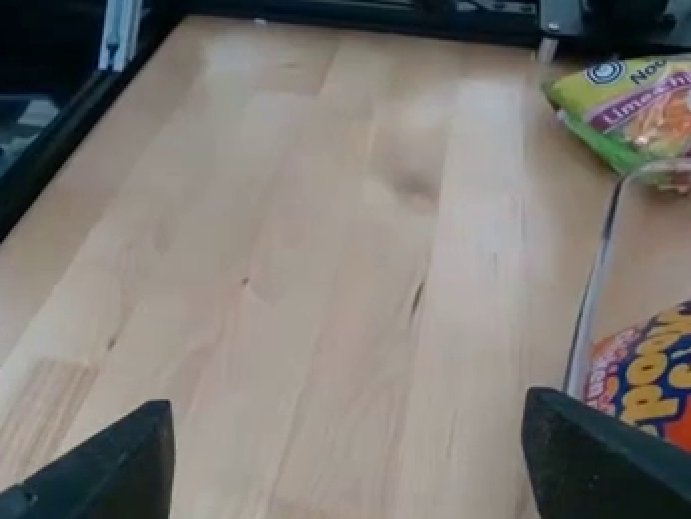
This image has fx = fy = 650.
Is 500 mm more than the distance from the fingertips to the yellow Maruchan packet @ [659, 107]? Yes.
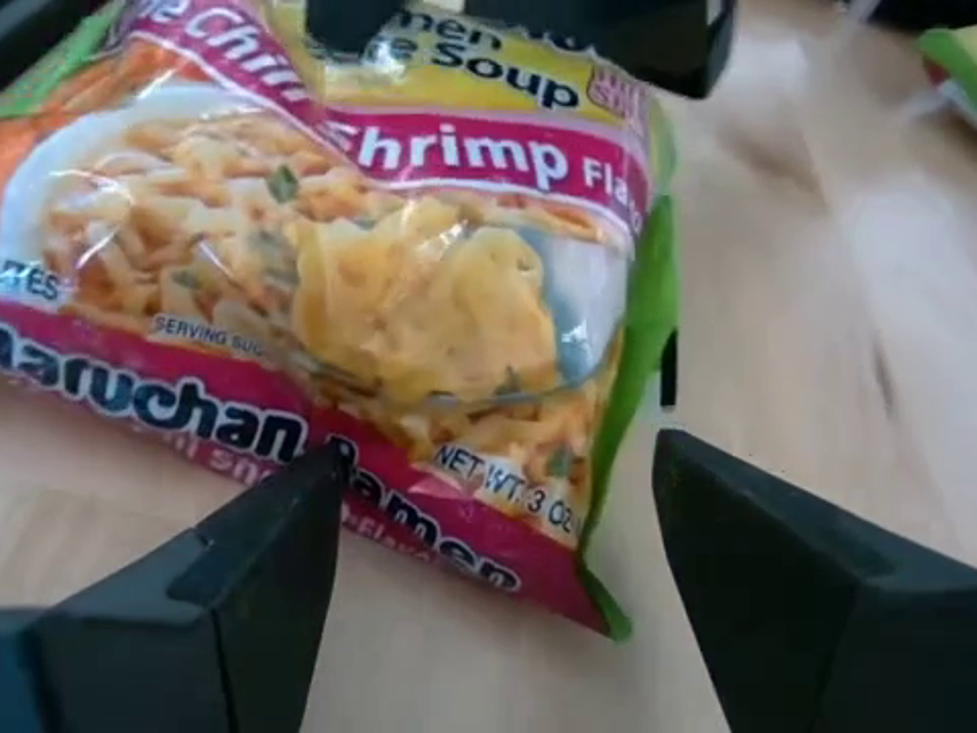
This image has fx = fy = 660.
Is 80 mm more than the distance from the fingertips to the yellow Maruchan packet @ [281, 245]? Yes.
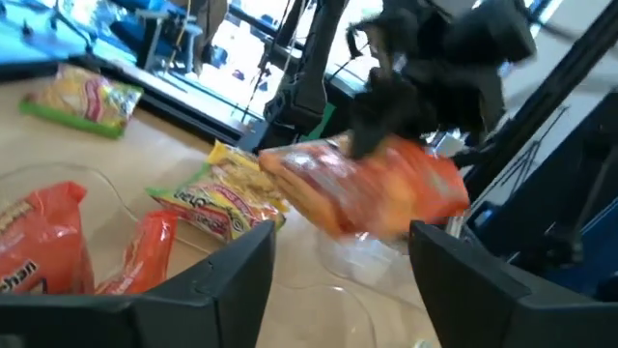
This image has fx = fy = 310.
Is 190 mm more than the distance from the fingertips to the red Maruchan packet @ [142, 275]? Yes.
